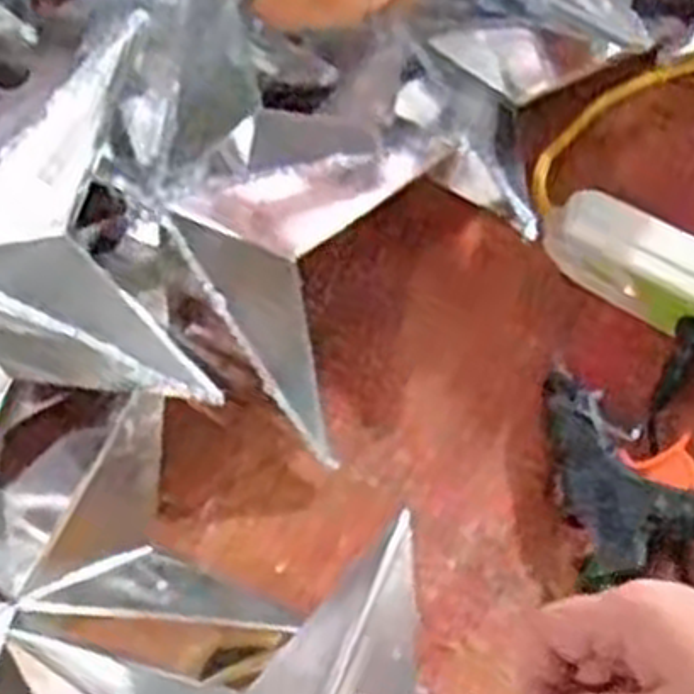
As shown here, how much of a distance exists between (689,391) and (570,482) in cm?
8.7

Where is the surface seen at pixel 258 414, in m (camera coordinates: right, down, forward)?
(-0.041, 0.033, 0.627)

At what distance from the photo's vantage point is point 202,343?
63.1cm

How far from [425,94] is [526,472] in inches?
8.46

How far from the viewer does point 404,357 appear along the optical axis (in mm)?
641

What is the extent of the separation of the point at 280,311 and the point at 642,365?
0.179 metres

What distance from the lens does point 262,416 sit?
24.67 inches

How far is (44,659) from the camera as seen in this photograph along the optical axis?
50.1 cm

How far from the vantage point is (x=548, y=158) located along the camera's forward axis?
683 millimetres

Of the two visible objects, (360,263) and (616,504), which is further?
(360,263)

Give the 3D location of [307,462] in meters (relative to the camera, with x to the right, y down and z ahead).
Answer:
(-0.018, 0.055, 0.621)

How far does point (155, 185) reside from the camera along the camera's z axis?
0.612 metres

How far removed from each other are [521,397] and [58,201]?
23.1 centimetres

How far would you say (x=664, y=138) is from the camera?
0.691 metres

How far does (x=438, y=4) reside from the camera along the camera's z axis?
694 millimetres

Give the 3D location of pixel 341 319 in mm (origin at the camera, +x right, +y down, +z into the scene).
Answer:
(-2, -12, 645)

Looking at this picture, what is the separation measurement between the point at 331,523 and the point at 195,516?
6.4 centimetres

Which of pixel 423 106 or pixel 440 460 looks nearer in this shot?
pixel 440 460

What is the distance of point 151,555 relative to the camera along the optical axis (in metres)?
0.578

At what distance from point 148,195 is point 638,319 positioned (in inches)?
9.59
